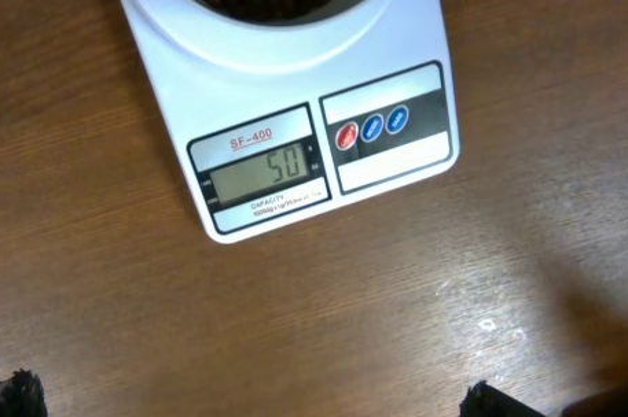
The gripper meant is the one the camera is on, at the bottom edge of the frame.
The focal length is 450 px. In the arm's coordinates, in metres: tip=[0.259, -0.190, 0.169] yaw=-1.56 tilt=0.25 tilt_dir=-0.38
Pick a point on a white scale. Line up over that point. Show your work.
White scale: at (307, 104)
Where the gripper would land: (230, 242)
Gap right in the image ≈ 0.040 m
Gap up in the image ≈ 0.077 m
Image right, in the arm's axes = (cos(yaw), sin(yaw)) = (cos(-1.56), sin(-1.56)) = (0.011, -1.000)
Image up, in the arm's axes = (-sin(yaw), cos(yaw)) = (1.000, 0.011)
Move = gap right × image right + gap up × image up = 0.040 × (0.011, -1.000) + 0.077 × (1.000, 0.011) = (0.077, -0.039) m
Target = tip + move = (0.259, -0.190) + (0.077, -0.039) = (0.336, -0.229) m
Distance to move = √(0.077² + (-0.039)²) = 0.086 m
Lined up to begin with (within 0.02 m)? 0.086 ≥ 0.02, so no
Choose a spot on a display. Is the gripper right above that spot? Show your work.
Display: at (276, 166)
Where the gripper would land: (230, 242)
Gap right in the image ≈ 0.024 m
Gap up in the image ≈ 0.044 m
Image right, in the arm's axes = (cos(yaw), sin(yaw)) = (cos(-1.56), sin(-1.56)) = (0.011, -1.000)
Image up, in the arm's axes = (-sin(yaw), cos(yaw)) = (1.000, 0.011)
Move = gap right × image right + gap up × image up = 0.024 × (0.011, -1.000) + 0.044 × (1.000, 0.011) = (0.044, -0.024) m
Target = tip + move = (0.259, -0.190) + (0.044, -0.024) = (0.303, -0.214) m
Distance to move = √(0.044² + (-0.024)²) = 0.050 m
Lined up (within 0.02 m)? 0.050 ≥ 0.02, so no
